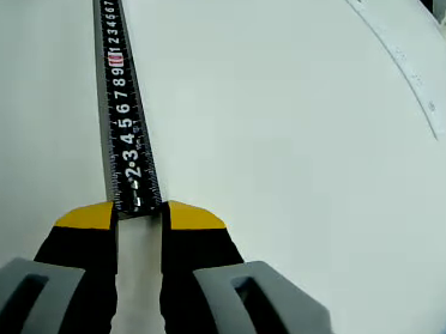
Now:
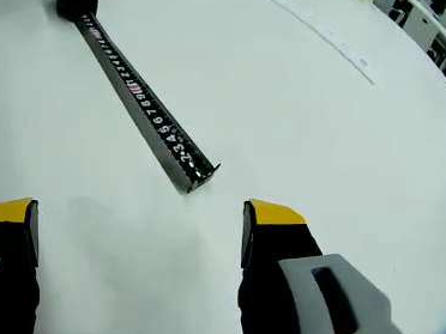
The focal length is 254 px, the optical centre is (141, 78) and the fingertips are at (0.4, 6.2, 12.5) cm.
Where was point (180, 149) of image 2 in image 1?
[132, 157]
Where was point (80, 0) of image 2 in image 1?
out of view
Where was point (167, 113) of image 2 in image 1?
[138, 102]
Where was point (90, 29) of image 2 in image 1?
out of view
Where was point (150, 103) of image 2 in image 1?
[125, 83]
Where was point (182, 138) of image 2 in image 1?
[141, 143]
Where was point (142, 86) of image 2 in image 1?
[126, 59]
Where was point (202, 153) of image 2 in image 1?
[155, 175]
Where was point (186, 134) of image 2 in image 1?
[148, 140]
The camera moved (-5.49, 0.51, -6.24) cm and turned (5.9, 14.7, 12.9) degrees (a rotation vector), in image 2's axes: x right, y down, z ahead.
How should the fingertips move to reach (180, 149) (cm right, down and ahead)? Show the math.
In image 1: (132, 157)
Lens distortion: small
Without the rotation = (132, 157) rotated by (-5.9, -14.7, -12.9) degrees = (86, 198)
Parallax in x = 86 - 180 = -94 px
Pixels from centre = 86 - 141 = -55 px
Depth = (focal length * move right - pixels from centre * move ahead) / parallax = (254 * (-5.49) - (-55) * (-6.24)) / (-94) = (-1394.46 - 343.2) / (-94) = -1737.66 / (-94) = 18.5 cm
Right of the camera: about 2.9 cm
Down from the camera: about 5.3 cm
From the fingertips = (right, down, depth) - fingertips = (2.9, 5.3, 18.5) - (0.4, 6.2, 12.5) = (2.5, -0.9, 6.0) cm
Between the fingers? no
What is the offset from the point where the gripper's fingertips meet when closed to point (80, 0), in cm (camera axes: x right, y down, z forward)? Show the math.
In image 1: out of view, so can't triangulate
Depth: about 30.1 cm
Right of the camera: about -7.6 cm
Down from the camera: about -9.7 cm
From the fingertips = (right, down, depth) - fingertips = (-7.6, -9.7, 30.1) - (0.4, 6.2, 12.5) = (-8.0, -15.9, 17.6) cm
Between the fingers? no
